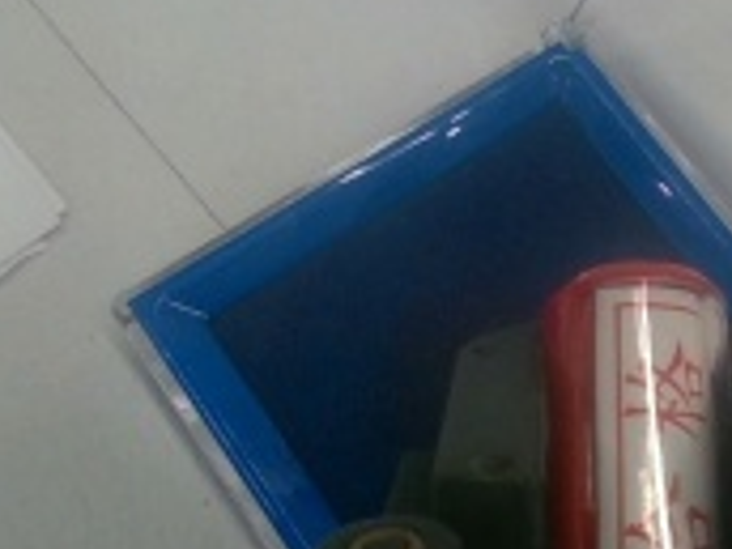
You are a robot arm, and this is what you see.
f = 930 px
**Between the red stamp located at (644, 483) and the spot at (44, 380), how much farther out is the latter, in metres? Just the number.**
0.079

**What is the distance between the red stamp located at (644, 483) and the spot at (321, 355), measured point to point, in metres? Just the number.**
0.068

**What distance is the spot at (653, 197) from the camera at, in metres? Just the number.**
0.143

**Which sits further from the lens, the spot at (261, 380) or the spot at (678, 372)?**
spot at (261, 380)

